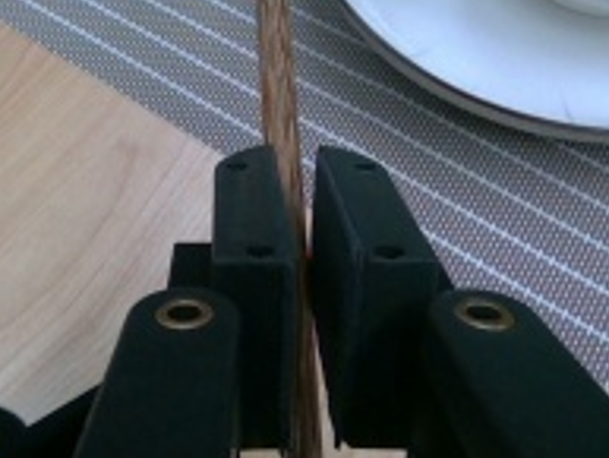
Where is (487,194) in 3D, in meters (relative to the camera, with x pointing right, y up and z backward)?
(0.055, 0.011, -0.217)

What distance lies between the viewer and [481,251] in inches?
8.25

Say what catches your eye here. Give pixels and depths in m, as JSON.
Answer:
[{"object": "white saucer", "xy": [512, 42], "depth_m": 0.232}]

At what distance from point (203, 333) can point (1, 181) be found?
6.57 inches

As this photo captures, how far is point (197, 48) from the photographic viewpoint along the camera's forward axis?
23.4 cm

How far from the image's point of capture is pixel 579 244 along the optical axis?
0.21 meters

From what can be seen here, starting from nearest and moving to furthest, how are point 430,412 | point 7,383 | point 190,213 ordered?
point 430,412 → point 7,383 → point 190,213

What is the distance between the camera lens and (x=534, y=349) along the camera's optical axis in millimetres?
70

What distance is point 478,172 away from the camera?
22.0cm

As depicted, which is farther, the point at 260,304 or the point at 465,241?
the point at 465,241

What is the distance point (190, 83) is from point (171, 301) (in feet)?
0.55

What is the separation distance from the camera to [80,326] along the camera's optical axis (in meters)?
0.19

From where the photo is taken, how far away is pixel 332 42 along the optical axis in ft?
0.78

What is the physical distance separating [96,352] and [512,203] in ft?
0.43

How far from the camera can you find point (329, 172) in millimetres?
99

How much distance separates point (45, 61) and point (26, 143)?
3.4cm

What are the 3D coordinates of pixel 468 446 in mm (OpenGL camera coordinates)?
(15, -20, -65)
